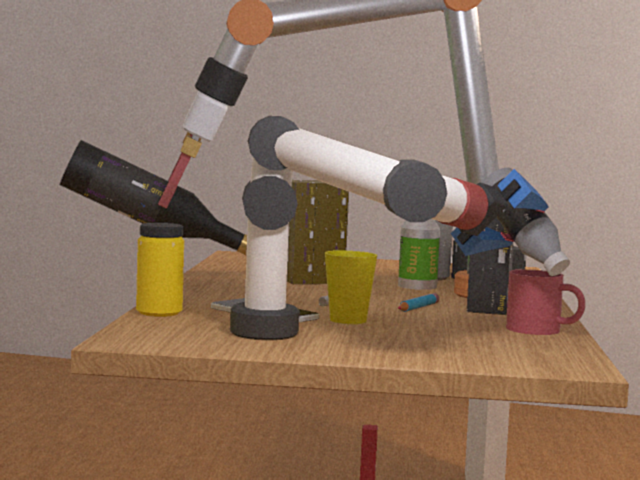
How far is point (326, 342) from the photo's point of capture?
1.40 meters

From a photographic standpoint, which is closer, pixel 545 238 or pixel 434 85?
pixel 545 238

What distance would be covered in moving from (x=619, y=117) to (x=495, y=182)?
132.60 inches

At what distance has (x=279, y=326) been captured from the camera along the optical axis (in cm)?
139.2

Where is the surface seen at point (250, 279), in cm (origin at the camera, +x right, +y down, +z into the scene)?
(-8.6, 4.9, 140.8)

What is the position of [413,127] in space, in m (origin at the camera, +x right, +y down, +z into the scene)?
(0.397, -0.478, 4.847)

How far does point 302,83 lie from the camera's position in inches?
194.59

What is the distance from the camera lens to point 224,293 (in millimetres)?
1728

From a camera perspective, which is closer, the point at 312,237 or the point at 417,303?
the point at 417,303

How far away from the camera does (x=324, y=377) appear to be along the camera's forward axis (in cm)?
128.0

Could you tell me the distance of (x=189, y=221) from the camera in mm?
1714

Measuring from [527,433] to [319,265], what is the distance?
276.0cm

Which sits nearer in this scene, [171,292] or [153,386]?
[171,292]

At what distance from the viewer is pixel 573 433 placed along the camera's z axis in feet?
14.52

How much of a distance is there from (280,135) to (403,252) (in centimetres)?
54.0

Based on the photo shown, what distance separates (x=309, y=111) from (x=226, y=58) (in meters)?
3.29

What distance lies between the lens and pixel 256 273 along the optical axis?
1.40 meters
